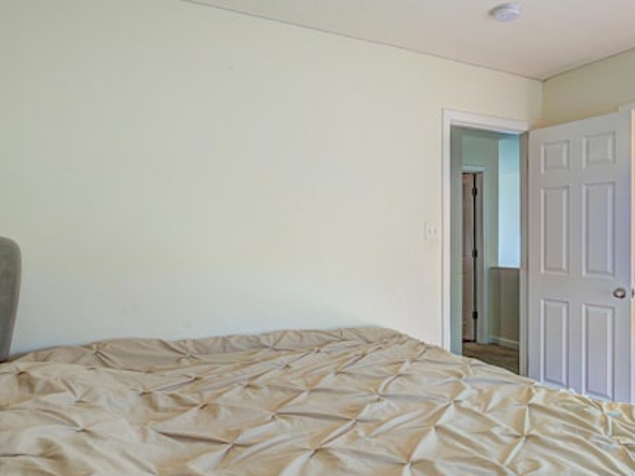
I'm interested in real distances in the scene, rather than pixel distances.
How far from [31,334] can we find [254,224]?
1.07 metres

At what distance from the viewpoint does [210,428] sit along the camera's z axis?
1.36 meters

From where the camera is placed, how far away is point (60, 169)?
2.22 m

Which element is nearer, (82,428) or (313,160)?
(82,428)

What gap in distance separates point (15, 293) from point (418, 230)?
80.9 inches

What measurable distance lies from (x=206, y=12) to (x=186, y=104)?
1.58ft

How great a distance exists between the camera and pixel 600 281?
2798mm

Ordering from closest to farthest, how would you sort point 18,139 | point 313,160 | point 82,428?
point 82,428 → point 18,139 → point 313,160

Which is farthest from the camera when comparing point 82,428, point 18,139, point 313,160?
point 313,160

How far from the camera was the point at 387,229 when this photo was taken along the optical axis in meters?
2.85

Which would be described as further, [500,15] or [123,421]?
[500,15]

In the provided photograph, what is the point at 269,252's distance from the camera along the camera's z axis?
256cm

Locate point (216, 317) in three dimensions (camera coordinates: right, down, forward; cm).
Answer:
(-50, 40, 245)

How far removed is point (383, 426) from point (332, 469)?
10.6 inches

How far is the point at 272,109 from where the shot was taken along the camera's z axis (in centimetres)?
257

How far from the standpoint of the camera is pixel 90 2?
2263 millimetres

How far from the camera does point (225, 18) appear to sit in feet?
8.18

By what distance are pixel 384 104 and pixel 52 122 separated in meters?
1.70

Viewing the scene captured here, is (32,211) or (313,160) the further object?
(313,160)

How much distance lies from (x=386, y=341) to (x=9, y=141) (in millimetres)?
1879

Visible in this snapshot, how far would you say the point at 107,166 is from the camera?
228 cm

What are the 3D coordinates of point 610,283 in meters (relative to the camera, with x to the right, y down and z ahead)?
(1.80, 0.28, 2.73)

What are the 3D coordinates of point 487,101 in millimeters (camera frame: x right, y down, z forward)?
(1180, -942, 3174)
